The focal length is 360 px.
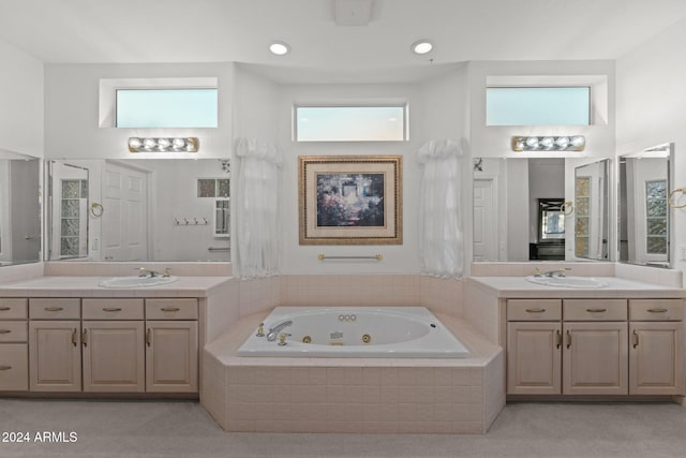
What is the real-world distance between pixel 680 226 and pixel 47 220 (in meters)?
5.12

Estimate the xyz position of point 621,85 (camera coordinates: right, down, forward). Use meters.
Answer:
(2.41, -1.25, 3.09)

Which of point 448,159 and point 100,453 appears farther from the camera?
point 448,159

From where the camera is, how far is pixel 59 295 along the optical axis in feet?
8.37

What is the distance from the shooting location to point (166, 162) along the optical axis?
126 inches

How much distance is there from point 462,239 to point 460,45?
1.62 m

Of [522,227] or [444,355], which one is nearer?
[444,355]

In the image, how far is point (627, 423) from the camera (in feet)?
7.63

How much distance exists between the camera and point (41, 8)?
2.50 meters

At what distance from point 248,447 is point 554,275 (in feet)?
8.77

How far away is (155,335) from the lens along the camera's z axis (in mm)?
2537

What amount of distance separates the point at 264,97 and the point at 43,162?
2047 mm

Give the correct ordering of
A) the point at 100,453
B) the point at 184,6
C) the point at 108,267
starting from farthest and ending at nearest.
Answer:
the point at 108,267 → the point at 184,6 → the point at 100,453

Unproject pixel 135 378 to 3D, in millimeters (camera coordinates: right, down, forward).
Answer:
(-1477, 1061, 2537)

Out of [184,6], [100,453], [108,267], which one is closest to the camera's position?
[100,453]

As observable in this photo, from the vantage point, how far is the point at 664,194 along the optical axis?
271 cm

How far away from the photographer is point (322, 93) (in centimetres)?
353

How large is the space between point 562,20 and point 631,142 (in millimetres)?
1199

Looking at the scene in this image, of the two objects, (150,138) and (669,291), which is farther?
(150,138)

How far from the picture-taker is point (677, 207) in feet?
8.48

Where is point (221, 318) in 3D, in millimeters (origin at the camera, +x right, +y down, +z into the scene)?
(-960, 702, 2812)

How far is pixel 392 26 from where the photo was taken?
2.70 m

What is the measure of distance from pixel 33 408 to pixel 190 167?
82.5 inches
